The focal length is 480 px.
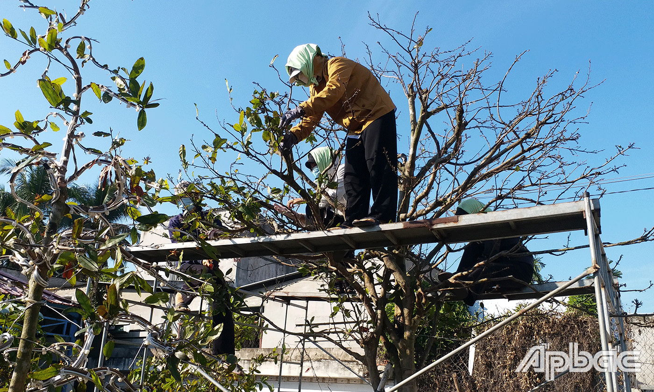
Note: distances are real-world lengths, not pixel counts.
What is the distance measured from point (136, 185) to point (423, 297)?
2775 millimetres

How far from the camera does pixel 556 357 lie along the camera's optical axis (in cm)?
640

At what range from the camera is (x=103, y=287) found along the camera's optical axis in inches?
123

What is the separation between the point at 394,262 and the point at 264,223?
1.22 meters

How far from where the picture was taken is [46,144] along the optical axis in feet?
6.58

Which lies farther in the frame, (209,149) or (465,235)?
(209,149)

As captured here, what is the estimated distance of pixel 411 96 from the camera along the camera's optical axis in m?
5.06

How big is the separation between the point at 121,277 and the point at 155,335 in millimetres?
479

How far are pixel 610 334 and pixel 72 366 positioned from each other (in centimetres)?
246

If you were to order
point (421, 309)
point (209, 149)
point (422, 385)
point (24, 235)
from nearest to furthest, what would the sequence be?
point (24, 235)
point (209, 149)
point (421, 309)
point (422, 385)

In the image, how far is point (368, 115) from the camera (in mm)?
3449

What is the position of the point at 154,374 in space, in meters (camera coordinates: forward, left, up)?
(4.36, 1.57, -1.63)

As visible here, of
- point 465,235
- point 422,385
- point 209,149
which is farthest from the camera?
point 422,385

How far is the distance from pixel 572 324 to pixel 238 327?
15.7 feet

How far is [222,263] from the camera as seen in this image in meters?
13.2

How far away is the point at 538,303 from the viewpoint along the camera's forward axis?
2342mm

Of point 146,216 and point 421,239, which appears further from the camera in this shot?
point 421,239

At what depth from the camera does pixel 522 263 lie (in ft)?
13.8

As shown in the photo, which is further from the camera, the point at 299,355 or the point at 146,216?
the point at 299,355

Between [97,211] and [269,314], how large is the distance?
30.3 feet

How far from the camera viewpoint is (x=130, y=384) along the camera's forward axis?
2205mm

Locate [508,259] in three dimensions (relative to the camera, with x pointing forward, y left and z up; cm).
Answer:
(425, -161, -57)

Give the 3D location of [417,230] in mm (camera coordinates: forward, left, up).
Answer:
(2869, -544, -208)
